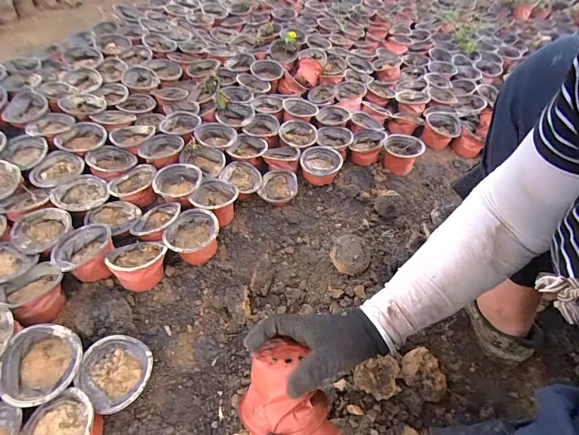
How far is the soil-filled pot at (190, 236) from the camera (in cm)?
60.1
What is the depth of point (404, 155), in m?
0.773
